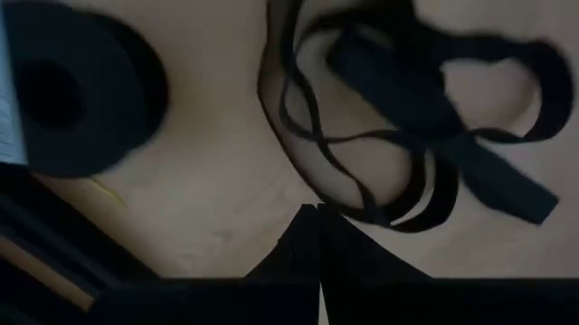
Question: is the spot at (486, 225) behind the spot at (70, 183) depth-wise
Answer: yes

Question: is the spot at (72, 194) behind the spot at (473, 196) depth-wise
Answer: no

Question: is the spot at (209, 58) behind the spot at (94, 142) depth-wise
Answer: yes

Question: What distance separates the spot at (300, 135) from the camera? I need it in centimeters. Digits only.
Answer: 15.9

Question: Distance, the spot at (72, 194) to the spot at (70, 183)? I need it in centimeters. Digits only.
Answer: 0.7

